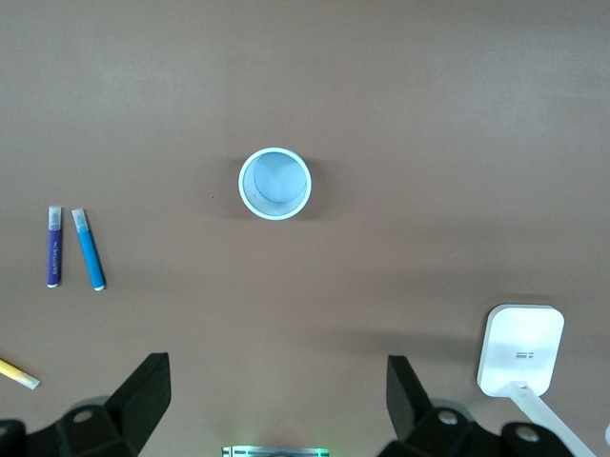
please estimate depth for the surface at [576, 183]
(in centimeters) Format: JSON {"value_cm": 55.5}
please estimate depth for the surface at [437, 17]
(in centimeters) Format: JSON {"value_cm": 49.9}
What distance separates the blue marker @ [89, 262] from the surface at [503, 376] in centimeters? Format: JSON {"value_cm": 70.1}
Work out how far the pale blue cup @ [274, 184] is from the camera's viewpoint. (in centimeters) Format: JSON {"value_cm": 54.9}
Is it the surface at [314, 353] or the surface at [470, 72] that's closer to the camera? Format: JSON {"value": "surface at [470, 72]"}
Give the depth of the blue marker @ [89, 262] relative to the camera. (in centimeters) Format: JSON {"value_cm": 57.4}
